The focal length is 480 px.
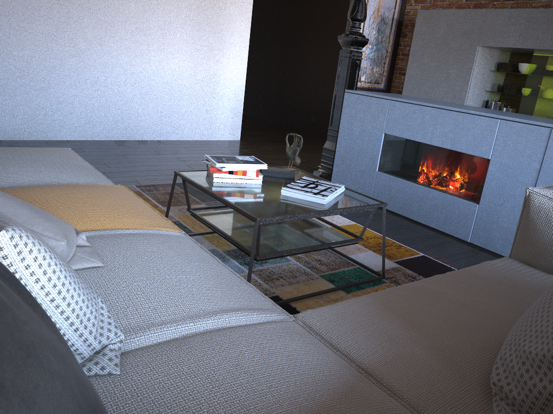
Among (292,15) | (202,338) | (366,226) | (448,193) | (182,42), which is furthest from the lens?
(292,15)

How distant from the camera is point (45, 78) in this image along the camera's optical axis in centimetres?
452

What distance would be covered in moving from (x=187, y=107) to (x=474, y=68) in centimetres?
330

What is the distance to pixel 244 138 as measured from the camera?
243 inches

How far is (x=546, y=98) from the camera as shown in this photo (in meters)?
5.17

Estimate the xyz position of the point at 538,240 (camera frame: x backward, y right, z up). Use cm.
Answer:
(-178, 97, -11)

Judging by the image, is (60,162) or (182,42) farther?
(182,42)

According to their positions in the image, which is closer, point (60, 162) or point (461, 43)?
point (60, 162)

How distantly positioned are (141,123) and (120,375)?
4628mm

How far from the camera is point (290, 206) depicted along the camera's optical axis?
81.8 inches

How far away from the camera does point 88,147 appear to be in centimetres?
460

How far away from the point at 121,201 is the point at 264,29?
6.68 metres

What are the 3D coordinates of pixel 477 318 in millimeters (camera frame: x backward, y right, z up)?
(-1293, 543, -293)

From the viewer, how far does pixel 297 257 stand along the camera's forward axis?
2565mm

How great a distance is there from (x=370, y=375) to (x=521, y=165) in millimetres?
2233

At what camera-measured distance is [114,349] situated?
952mm

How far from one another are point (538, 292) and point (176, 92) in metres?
4.54

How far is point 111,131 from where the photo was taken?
5.03 meters

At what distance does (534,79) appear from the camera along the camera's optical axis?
524 cm

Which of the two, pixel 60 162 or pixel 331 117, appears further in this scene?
pixel 331 117

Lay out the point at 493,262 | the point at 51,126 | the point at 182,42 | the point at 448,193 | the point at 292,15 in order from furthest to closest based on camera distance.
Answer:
1. the point at 292,15
2. the point at 182,42
3. the point at 51,126
4. the point at 448,193
5. the point at 493,262

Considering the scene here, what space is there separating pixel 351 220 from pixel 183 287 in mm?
2234

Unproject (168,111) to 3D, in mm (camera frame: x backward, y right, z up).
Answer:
(-5330, -1205, 1101)
